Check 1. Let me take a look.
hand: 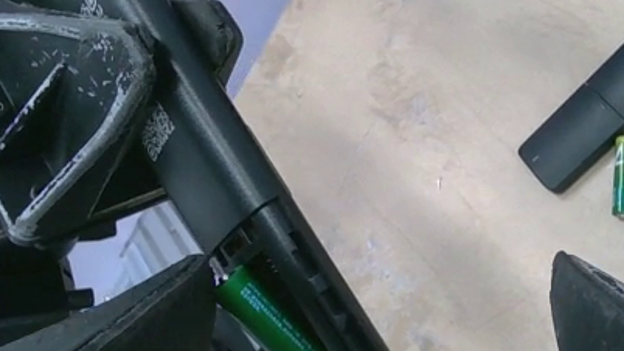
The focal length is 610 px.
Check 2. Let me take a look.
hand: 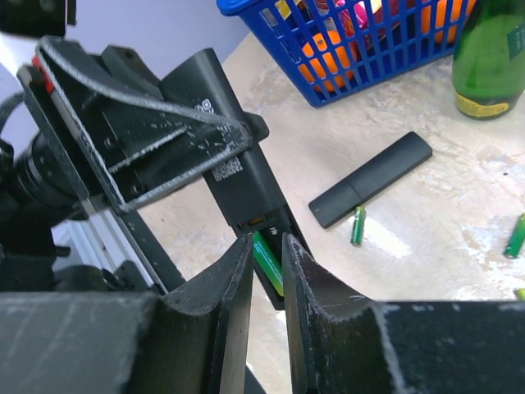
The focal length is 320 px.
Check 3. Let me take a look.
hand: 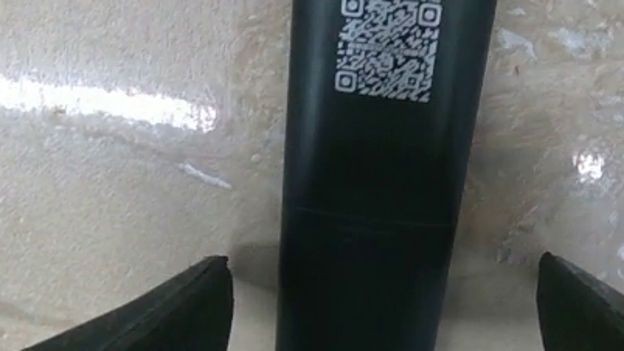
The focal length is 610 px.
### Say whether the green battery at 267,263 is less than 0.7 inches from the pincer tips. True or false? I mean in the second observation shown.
false

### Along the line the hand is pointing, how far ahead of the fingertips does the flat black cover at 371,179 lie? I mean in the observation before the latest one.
The flat black cover at 371,179 is 6.9 inches ahead.

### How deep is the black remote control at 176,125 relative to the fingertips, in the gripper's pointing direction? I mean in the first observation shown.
Close to 0.8 inches.

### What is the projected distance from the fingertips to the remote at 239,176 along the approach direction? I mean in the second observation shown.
About 1.5 inches, forward only.

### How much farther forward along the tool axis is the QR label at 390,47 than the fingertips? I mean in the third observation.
0.5 inches more.

